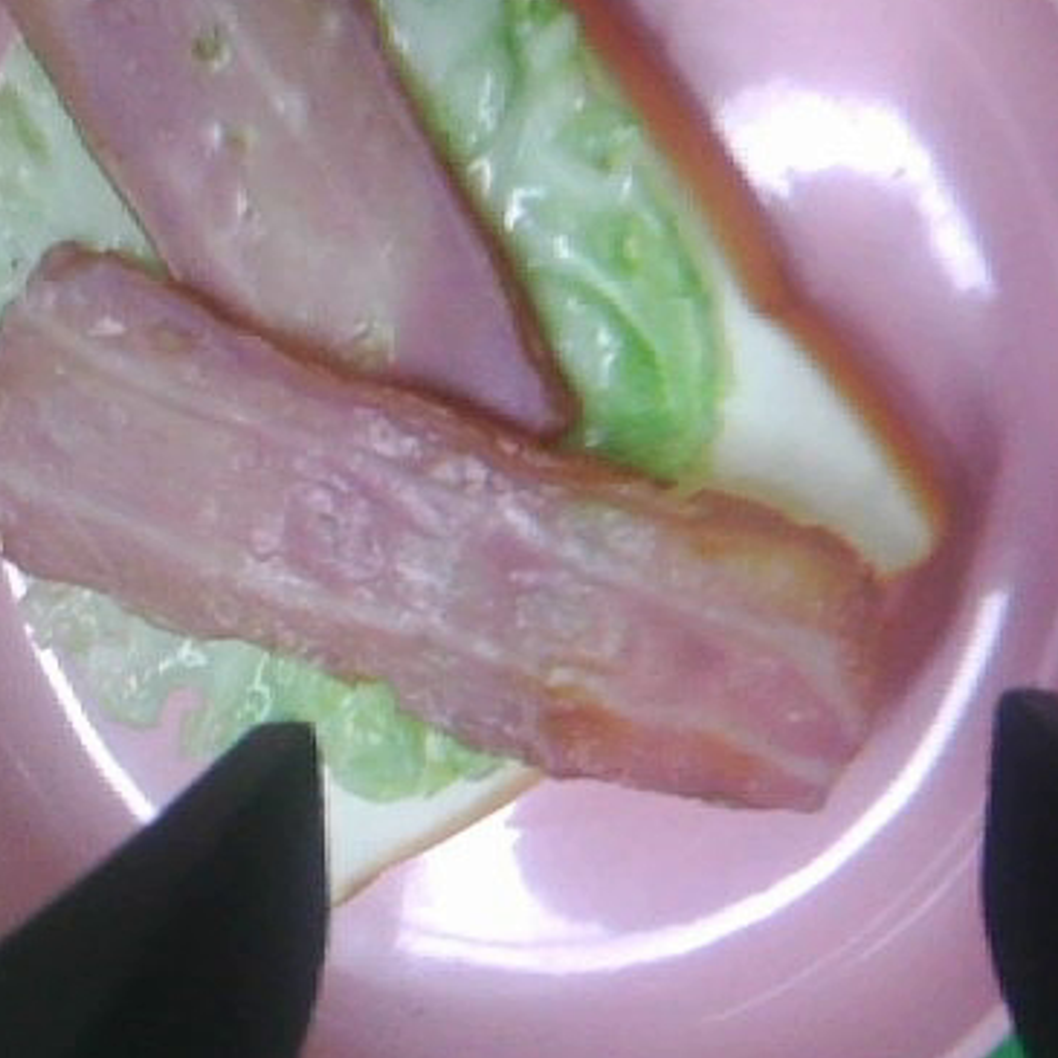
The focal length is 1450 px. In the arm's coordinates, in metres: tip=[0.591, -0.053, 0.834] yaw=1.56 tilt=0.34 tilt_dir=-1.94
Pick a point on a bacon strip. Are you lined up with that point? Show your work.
Bacon strip: at (584, 618)
Spot straight below the gripper: (784, 565)
Gap right in the image: about -0.027 m
Gap up in the image: about -0.010 m
Image right, in the arm's axes = (cos(yaw), sin(yaw)) = (cos(1.56), sin(1.56)) = (0.011, 1.000)
Image up, in the arm's axes = (-sin(yaw), cos(yaw)) = (-1.000, 0.011)
Move = gap right * image right + gap up * image up = -0.027 * (0.011, 1.000) + (-0.010) * (-1.000, 0.011) = (0.010, -0.027) m
Target = tip + move = (0.591, -0.053) + (0.010, -0.027) = (0.601, -0.080) m
Distance to move = sqrt(0.010^2 + (-0.027)^2) = 0.029 m
Lined up (within 0.02 m)? 0.029 >= 0.02, so no
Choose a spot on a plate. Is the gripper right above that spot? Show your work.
Plate: at (615, 984)
Spot straight below the gripper: (784, 565)
Gap right in the image: about -0.024 m
Gap up in the image: about -0.072 m
Image right, in the arm's axes = (cos(yaw), sin(yaw)) = (cos(1.56), sin(1.56)) = (0.011, 1.000)
Image up, in the arm's axes = (-sin(yaw), cos(yaw)) = (-1.000, 0.011)
Move = gap right * image right + gap up * image up = -0.024 * (0.011, 1.000) + (-0.072) * (-1.000, 0.011) = (0.072, -0.025) m
Target = tip + move = (0.591, -0.053) + (0.072, -0.025) = (0.663, -0.078) m
Distance to move = sqrt(0.072^2 + (-0.025)^2) = 0.076 m
Lined up (within 0.02 m)? 0.076 >= 0.02, so no
